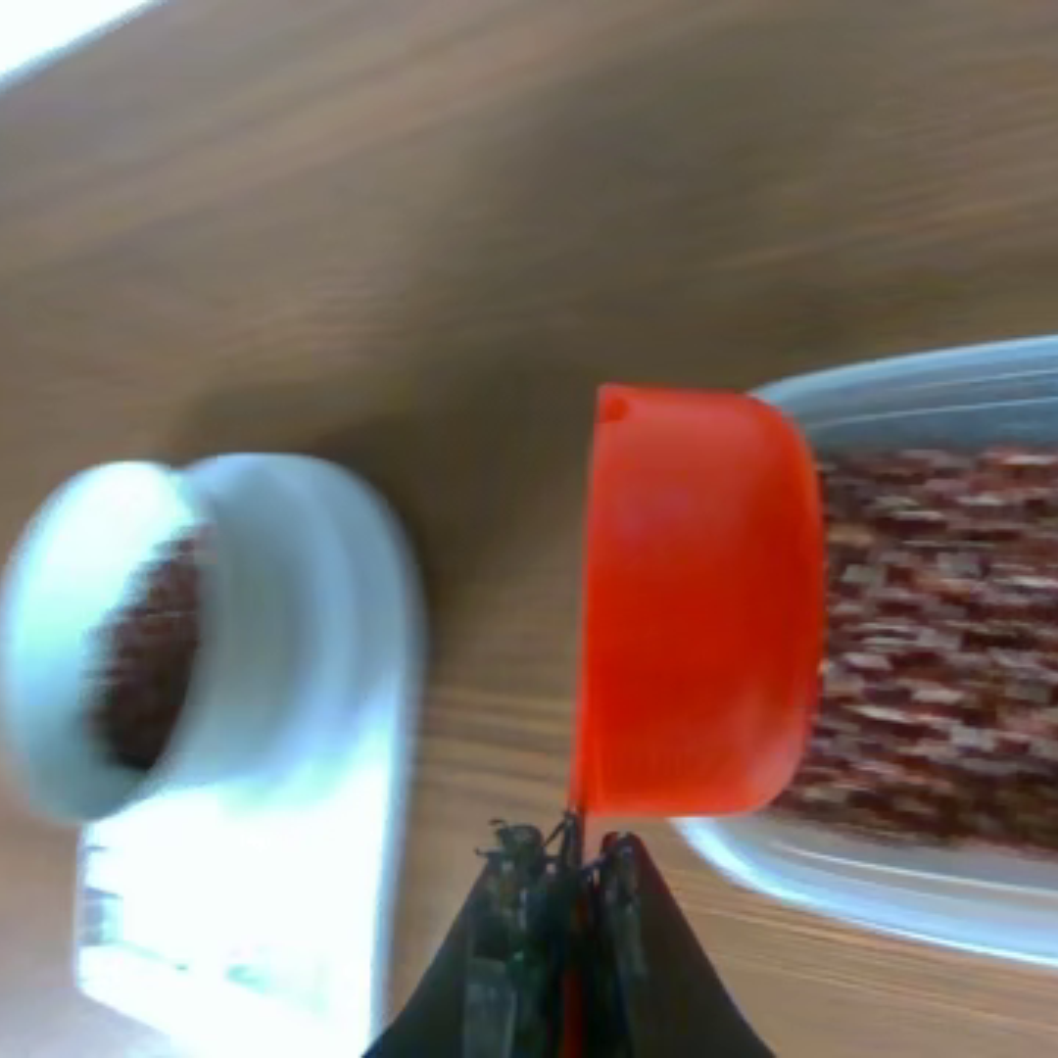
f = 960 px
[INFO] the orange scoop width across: 27 mm
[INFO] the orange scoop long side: 50 mm
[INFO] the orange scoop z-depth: 104 mm
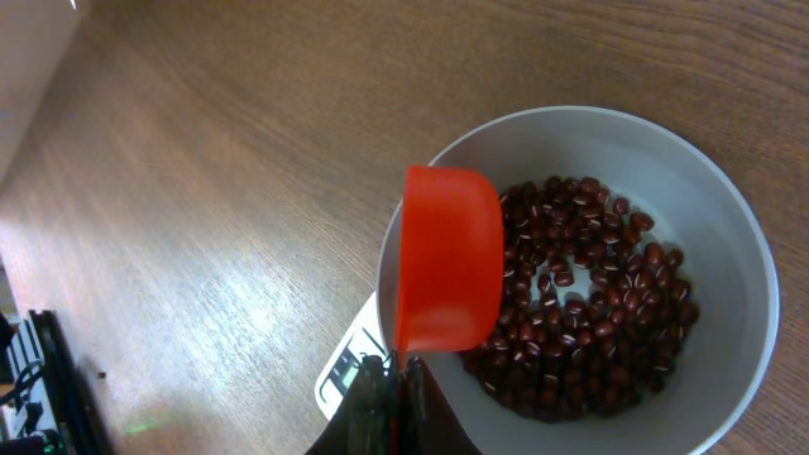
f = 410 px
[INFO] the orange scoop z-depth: 107 mm
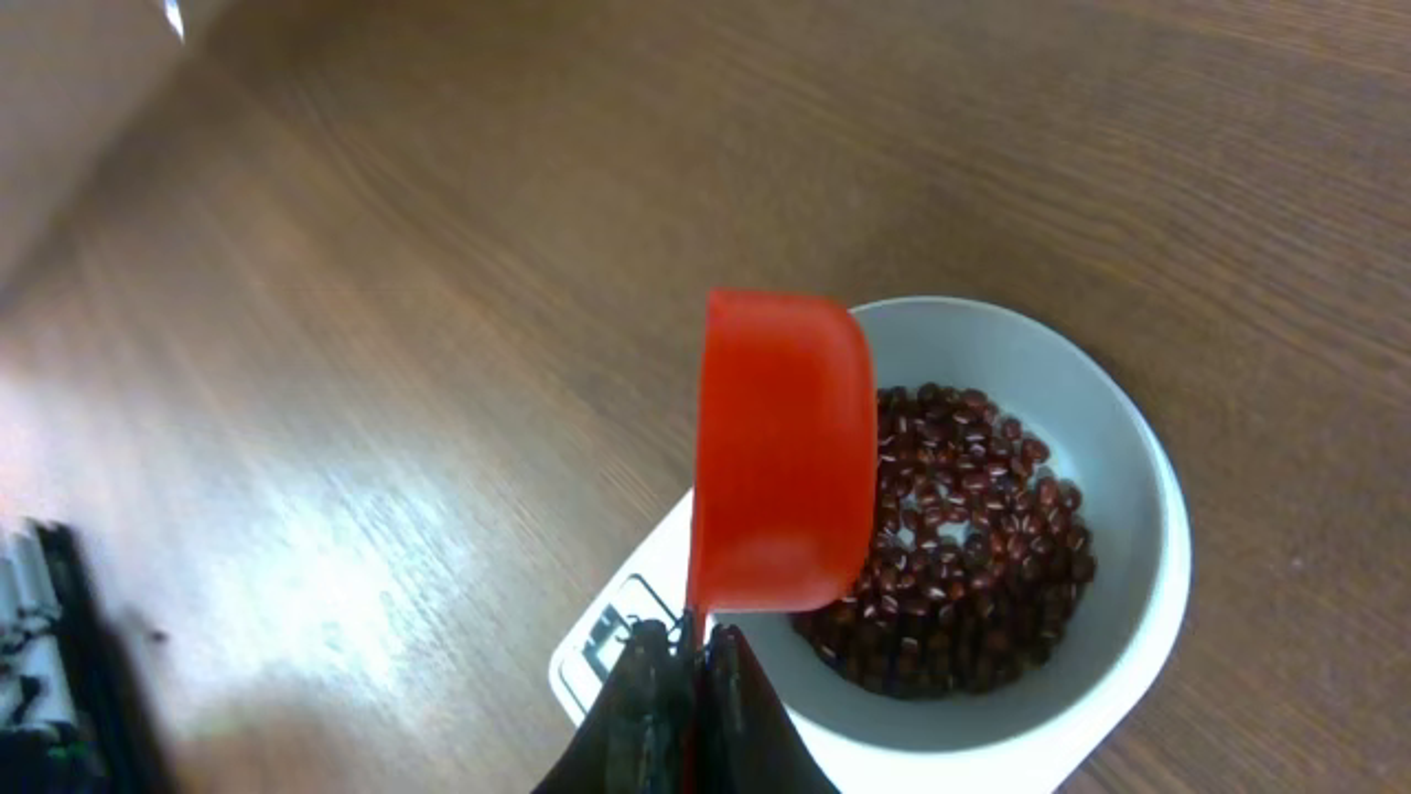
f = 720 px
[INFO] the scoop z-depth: 106 mm
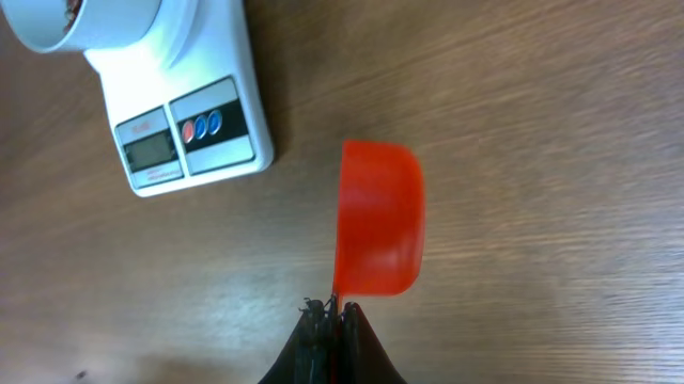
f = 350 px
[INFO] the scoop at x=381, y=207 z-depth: 107 mm
